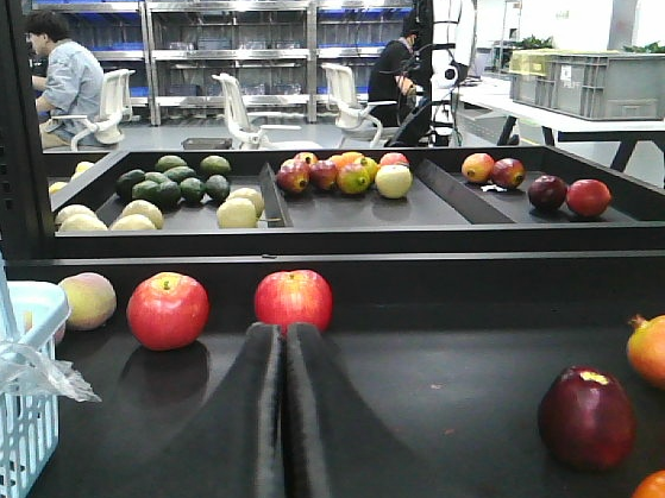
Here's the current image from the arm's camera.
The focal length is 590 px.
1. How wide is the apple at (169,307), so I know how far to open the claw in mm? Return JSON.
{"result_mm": 97}
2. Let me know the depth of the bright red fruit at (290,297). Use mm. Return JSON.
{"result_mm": 702}
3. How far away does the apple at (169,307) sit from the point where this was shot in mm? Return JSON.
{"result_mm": 688}
